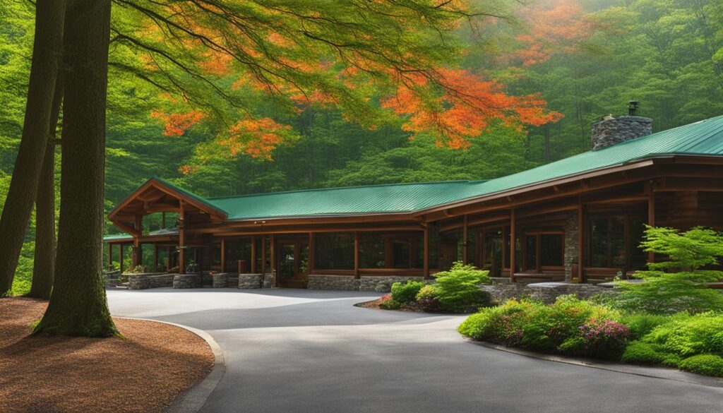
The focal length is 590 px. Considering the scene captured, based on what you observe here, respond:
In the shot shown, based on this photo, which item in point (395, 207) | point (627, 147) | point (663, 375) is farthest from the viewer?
point (395, 207)

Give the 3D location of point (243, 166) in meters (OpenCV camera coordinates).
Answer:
(-9.78, -3.29, 49.34)

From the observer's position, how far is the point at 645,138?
19297 millimetres

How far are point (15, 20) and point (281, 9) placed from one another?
9.10 metres

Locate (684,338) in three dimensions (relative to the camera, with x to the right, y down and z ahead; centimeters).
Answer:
(462, 189, 848)

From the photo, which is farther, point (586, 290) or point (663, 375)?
point (586, 290)

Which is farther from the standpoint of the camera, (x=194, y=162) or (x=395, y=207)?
(x=194, y=162)

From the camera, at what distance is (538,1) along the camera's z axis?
3753 centimetres

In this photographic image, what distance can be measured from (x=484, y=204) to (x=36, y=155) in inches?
542

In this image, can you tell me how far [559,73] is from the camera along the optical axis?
129ft

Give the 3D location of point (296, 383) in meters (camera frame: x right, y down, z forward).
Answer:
(-0.82, 2.23, 7.47)

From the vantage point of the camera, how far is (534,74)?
123 ft

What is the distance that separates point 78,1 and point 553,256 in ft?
58.1

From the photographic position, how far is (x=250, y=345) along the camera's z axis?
10461mm

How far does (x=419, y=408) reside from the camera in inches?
248

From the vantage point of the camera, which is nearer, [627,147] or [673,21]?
[627,147]

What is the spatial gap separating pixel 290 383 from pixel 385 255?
65.0ft

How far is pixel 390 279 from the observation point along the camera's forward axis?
25.7 metres

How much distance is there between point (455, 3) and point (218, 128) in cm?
759

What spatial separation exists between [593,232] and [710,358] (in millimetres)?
10417

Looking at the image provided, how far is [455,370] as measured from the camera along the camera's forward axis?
8.20m

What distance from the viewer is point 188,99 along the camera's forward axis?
15195mm

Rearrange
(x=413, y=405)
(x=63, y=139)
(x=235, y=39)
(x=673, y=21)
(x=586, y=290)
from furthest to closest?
(x=673, y=21)
(x=586, y=290)
(x=235, y=39)
(x=63, y=139)
(x=413, y=405)
